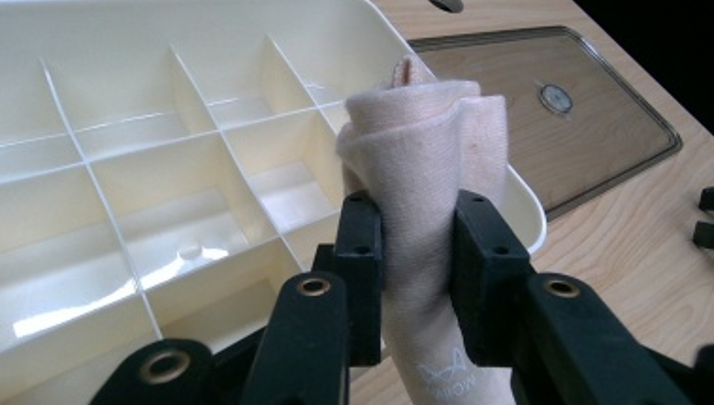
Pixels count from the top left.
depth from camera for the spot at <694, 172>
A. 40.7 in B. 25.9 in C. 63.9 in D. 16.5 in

D

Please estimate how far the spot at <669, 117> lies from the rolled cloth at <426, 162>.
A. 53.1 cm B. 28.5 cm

A

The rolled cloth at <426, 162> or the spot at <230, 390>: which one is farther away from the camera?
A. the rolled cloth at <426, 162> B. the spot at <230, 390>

A

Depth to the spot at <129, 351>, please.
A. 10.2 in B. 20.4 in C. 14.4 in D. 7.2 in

D

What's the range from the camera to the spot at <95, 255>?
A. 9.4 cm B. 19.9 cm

B

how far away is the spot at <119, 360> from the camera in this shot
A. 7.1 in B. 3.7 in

A

